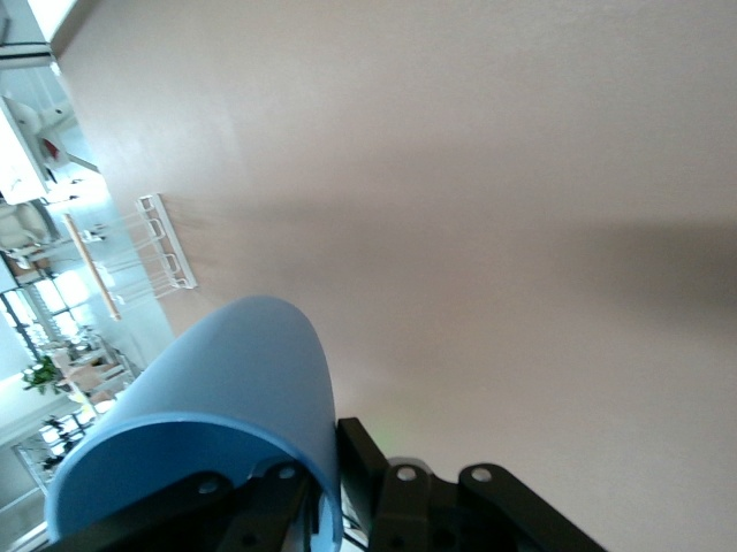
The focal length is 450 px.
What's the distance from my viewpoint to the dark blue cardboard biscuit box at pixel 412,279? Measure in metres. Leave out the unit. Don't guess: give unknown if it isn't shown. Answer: unknown
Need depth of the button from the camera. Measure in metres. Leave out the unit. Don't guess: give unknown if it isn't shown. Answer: unknown
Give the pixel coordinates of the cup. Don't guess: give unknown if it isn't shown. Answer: 220,403
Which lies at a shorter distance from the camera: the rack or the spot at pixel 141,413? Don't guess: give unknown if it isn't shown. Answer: spot at pixel 141,413
